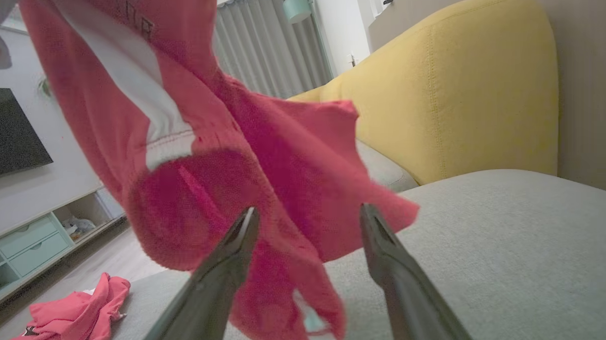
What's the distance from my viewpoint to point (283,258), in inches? 5.6in.
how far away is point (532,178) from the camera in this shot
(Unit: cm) 38.5cm.
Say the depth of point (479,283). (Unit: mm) 219mm.
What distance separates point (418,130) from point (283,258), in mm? 566mm.
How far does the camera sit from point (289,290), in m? 0.147m.
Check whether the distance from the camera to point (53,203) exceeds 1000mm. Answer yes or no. Yes.
